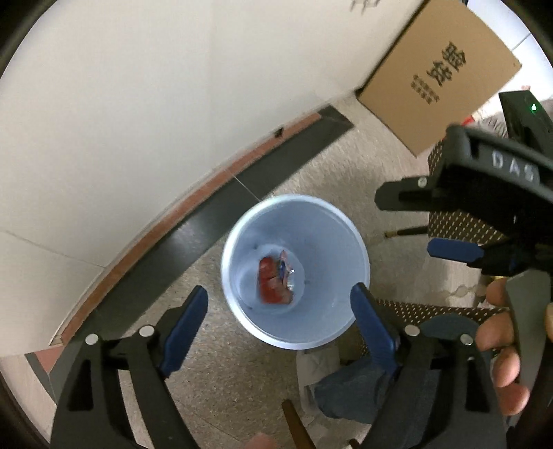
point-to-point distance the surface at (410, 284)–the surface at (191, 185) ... 801 millimetres
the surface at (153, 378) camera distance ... 46 millimetres
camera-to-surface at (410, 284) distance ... 673 millimetres
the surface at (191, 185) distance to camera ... 485 millimetres
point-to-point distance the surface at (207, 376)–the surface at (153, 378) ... 556 millimetres
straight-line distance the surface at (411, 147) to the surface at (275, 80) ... 854 millimetres
